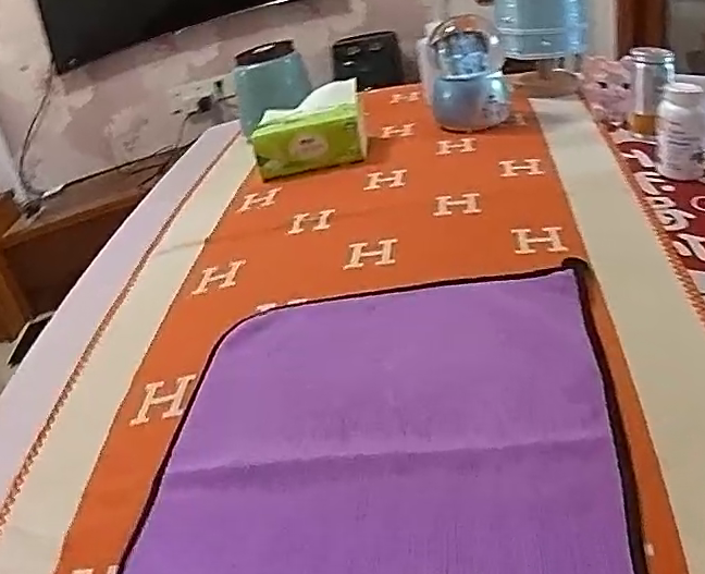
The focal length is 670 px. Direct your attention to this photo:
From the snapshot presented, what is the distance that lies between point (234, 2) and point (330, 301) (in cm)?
200.4

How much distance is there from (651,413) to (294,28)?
2.228m

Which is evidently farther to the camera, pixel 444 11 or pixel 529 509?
pixel 444 11

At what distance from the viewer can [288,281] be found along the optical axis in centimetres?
60.1

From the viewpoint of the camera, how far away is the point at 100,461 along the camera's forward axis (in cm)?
45.2

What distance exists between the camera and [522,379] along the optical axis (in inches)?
16.25

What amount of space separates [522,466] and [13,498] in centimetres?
37.6

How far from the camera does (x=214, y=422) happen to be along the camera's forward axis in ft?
1.471

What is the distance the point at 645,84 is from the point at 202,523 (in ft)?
2.234

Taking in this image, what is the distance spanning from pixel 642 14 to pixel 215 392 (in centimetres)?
158.8

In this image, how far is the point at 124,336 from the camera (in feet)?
1.957

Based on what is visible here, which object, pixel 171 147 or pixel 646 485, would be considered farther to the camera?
pixel 171 147

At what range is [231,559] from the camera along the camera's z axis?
1.124 feet

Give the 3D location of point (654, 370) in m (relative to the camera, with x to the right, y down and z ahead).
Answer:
(0.195, 0.049, 0.399)

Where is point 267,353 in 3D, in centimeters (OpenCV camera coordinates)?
(-6.5, 4.8, 50.2)

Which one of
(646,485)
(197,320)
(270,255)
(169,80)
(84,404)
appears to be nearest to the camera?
(646,485)

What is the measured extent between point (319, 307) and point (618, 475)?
11.20 inches

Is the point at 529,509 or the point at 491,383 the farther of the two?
the point at 491,383

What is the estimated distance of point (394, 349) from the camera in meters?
0.469

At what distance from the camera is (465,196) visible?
2.216ft

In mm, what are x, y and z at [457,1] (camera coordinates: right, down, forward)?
(295, -992, 2122)

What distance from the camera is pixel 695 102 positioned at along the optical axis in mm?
602

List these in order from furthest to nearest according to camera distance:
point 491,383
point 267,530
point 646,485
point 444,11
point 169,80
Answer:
point 169,80
point 444,11
point 491,383
point 267,530
point 646,485
